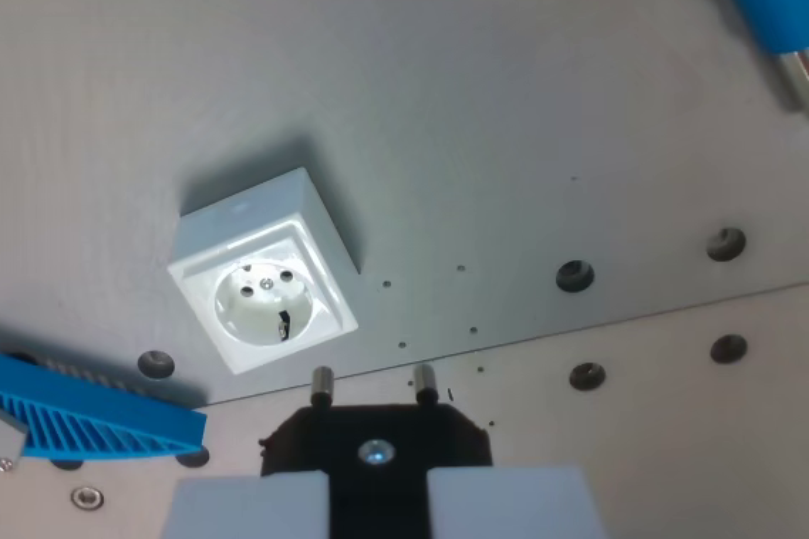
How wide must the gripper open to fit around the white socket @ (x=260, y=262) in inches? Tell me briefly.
It's about 2.9 in across.
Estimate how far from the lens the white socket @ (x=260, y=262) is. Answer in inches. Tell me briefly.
13.7 in, roughly.
